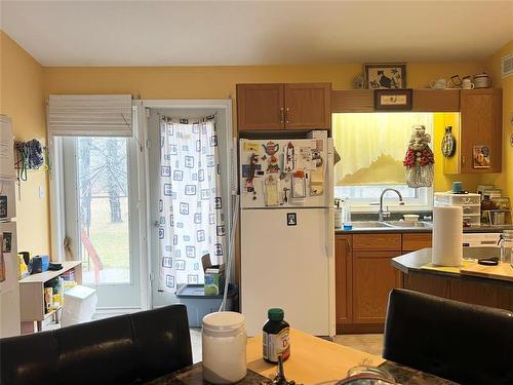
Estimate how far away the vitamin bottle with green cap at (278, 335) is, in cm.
117.3
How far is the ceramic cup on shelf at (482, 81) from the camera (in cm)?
372.5
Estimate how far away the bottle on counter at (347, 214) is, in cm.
393.0
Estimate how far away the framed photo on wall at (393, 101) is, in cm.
360.7
